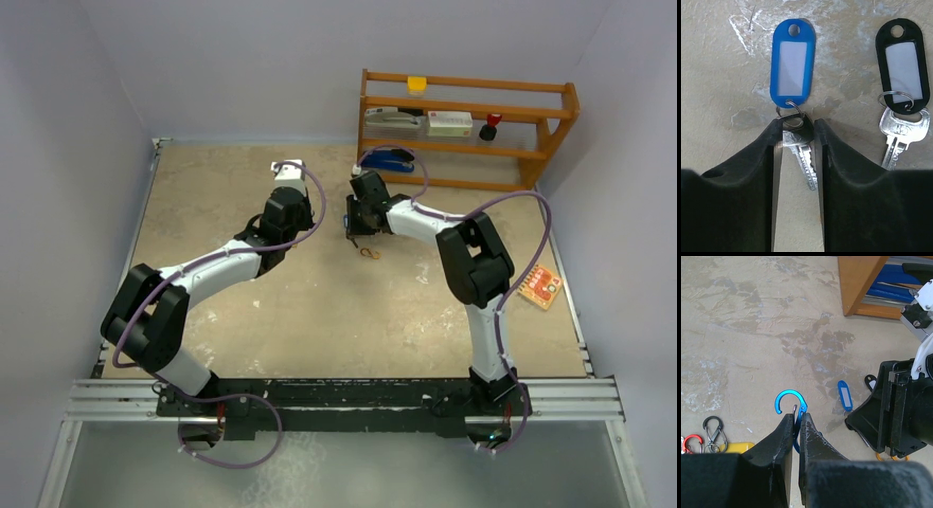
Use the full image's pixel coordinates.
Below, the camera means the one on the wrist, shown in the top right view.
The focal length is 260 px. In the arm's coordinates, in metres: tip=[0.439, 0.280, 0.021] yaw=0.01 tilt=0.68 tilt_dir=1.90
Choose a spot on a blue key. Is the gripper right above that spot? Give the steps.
Blue key: at (793, 67)
Spot straight below the gripper: (799, 123)
Error right in the picture ≈ -0.003 m
Error up in the picture ≈ 0.033 m
Picture right, in the arm's axes = (cos(yaw), sin(yaw)) = (cos(0.01), sin(0.01)) = (1.000, 0.010)
Picture up, in the arm's axes = (-sin(yaw), cos(yaw)) = (-0.010, 1.000)
Move = error right × picture right + error up × picture up = -0.003 × (1.000, 0.010) + 0.033 × (-0.010, 1.000) = (-0.003, 0.033) m
Target = tip + move = (0.439, 0.280) + (-0.003, 0.033) = (0.436, 0.313) m
Length of the move = √((-0.003)² + 0.033²) = 0.033 m
Lined up (within 0.02 m)? 0.033 ≥ 0.02, so no
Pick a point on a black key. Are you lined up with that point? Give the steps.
Black key: at (903, 70)
Spot straight below the gripper: (799, 123)
Error right in the picture ≈ 0.054 m
Error up in the picture ≈ 0.033 m
Picture right, in the arm's axes = (cos(yaw), sin(yaw)) = (cos(0.01), sin(0.01)) = (1.000, 0.010)
Picture up, in the arm's axes = (-sin(yaw), cos(yaw)) = (-0.010, 1.000)
Move = error right × picture right + error up × picture up = 0.054 × (1.000, 0.010) + 0.033 × (-0.010, 1.000) = (0.054, 0.034) m
Target = tip + move = (0.439, 0.280) + (0.054, 0.034) = (0.493, 0.314) m
Length of the move = √(0.054² + 0.034²) = 0.064 m
Lined up (within 0.02 m)? 0.064 ≥ 0.02, so no
